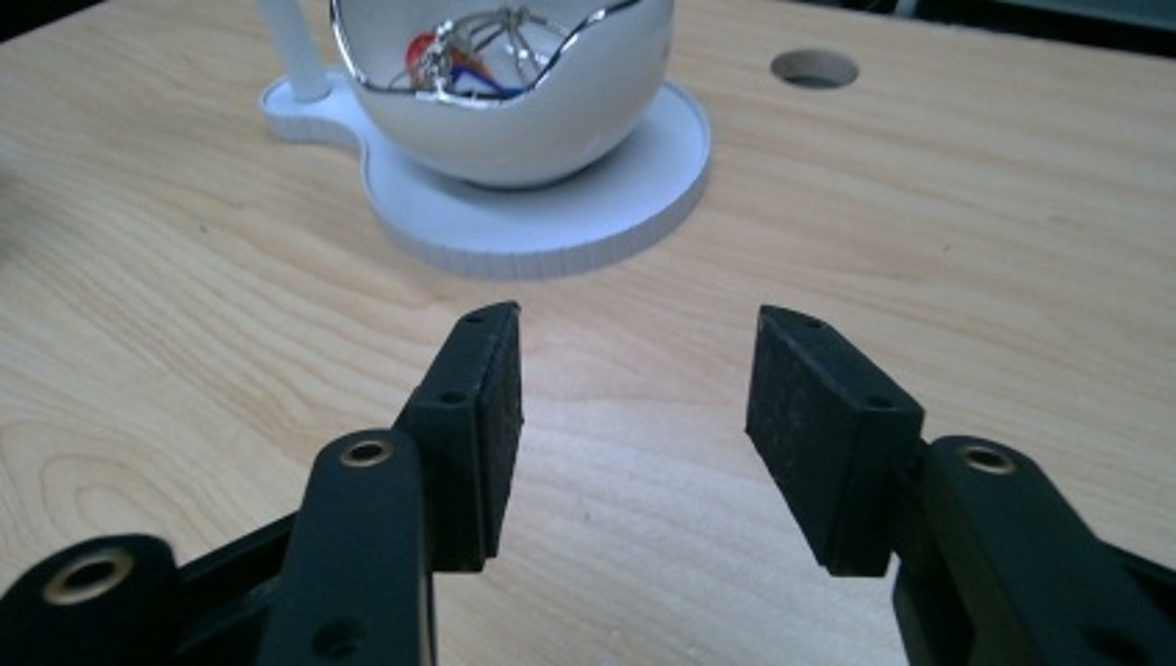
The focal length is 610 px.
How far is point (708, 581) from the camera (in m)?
0.170
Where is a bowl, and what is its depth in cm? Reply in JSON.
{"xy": [495, 115], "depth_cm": 21.1}
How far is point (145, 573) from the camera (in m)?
0.055
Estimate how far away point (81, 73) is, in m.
0.408
